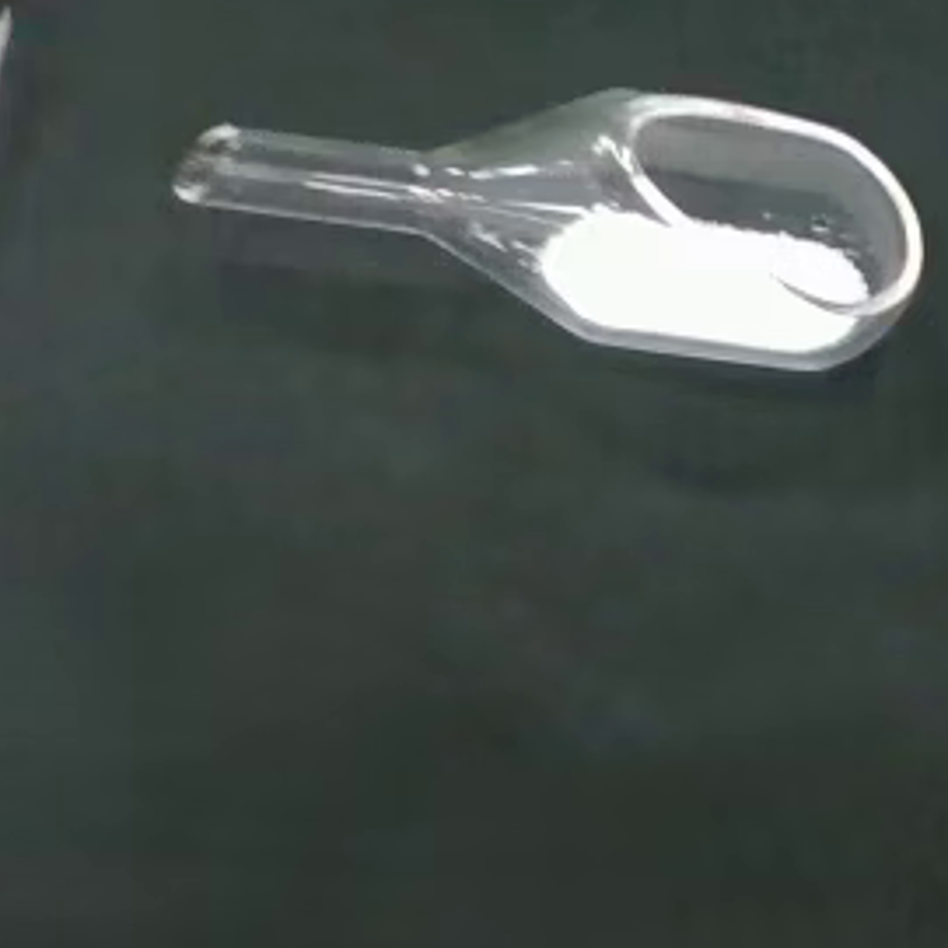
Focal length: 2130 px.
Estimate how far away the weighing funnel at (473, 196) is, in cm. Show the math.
Physical size: about 11.2 cm
Edge pixels: (187, 156), (921, 261)
Size in the image = sqrt((921 - 187)^2 + (261 - 156)^2) = 741 px
Distance from the camera = focal length * physical size / size in the image = 2130 * 11.2 / 741 = 32.2 cm
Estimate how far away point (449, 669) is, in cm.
28.8
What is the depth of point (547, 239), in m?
0.318
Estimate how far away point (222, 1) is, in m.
0.341
